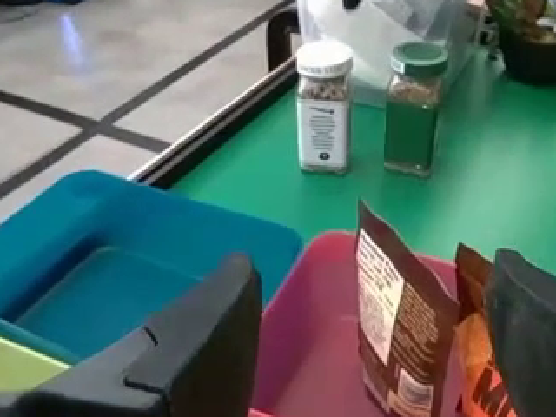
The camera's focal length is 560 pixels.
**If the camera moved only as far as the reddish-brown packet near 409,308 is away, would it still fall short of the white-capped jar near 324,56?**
yes

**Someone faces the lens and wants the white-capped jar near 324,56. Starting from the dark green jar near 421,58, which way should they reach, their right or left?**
right

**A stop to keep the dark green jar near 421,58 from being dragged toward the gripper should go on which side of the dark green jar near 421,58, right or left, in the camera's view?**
left

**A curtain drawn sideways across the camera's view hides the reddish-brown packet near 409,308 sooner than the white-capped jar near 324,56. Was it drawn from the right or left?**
right

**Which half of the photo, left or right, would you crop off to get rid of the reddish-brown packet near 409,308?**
right

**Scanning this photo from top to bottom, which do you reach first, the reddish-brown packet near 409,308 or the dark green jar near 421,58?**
the dark green jar

